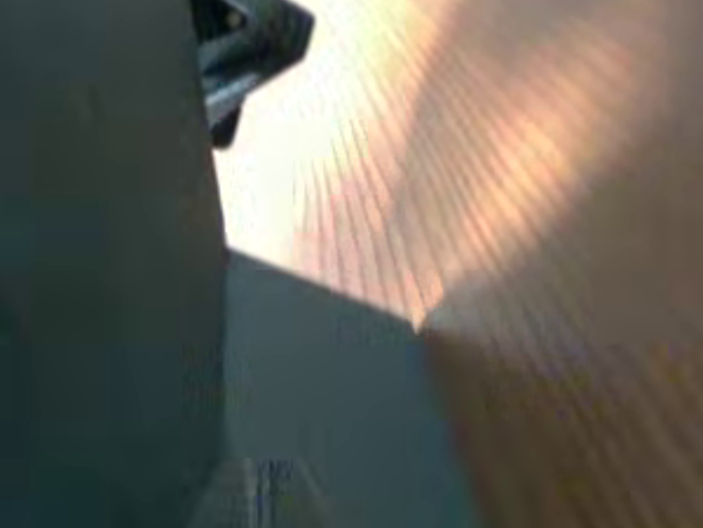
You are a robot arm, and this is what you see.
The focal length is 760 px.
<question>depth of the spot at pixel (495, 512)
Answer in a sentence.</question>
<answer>The spot at pixel (495, 512) appears at a camera distance of 21.8 cm.</answer>
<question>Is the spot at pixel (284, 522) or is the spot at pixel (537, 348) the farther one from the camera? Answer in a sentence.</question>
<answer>Comparing the spot at pixel (284, 522) with the spot at pixel (537, 348), the object at greater depth is the spot at pixel (537, 348).</answer>
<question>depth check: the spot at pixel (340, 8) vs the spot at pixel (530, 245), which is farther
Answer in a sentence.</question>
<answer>Looking at the spot at pixel (340, 8) and the spot at pixel (530, 245), the one further back is the spot at pixel (340, 8).</answer>
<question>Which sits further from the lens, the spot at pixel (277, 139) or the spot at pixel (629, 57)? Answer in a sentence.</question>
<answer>Of the spot at pixel (629, 57) and the spot at pixel (277, 139), the more distant from the viewpoint is the spot at pixel (277, 139).</answer>
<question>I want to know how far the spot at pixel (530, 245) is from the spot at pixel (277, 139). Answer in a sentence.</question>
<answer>Measured in 3D, the distance from the spot at pixel (530, 245) to the spot at pixel (277, 139) is 35.1 cm.</answer>
